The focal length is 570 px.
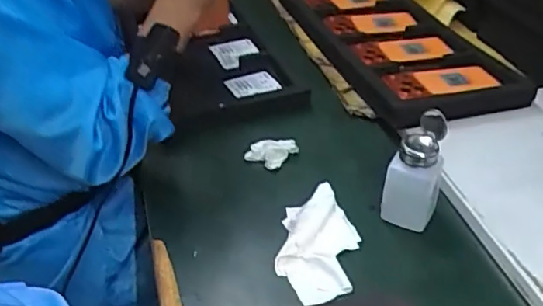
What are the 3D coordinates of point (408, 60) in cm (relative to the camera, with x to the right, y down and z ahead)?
(20.3, -13.6, 84.6)

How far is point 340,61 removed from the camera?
852mm

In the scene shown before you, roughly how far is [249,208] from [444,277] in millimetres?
232

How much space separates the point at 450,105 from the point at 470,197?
0.15 meters

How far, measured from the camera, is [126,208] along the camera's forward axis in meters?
0.79

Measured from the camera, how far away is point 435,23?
0.92 meters

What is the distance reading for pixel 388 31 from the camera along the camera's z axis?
928 millimetres

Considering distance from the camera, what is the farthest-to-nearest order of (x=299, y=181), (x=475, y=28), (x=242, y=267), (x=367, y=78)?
1. (x=475, y=28)
2. (x=367, y=78)
3. (x=299, y=181)
4. (x=242, y=267)

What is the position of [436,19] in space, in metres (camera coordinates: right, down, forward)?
(0.273, -0.222, 0.948)

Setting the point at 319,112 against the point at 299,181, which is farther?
the point at 319,112

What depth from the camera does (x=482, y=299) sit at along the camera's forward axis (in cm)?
54.9

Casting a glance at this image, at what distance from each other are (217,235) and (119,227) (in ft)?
0.68

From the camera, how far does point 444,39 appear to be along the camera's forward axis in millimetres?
888

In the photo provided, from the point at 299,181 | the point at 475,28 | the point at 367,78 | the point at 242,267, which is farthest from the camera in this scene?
the point at 475,28

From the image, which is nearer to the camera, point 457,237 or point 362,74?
point 457,237

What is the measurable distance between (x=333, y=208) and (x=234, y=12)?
0.49m

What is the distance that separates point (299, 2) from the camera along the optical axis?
97.4cm

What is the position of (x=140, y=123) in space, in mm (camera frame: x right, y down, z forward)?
(-145, -32, 631)

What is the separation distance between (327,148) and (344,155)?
0.02 metres

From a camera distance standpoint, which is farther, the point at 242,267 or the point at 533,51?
the point at 533,51

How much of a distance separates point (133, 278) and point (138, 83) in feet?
1.10

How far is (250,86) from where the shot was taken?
824mm

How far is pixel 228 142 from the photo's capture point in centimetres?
73.0
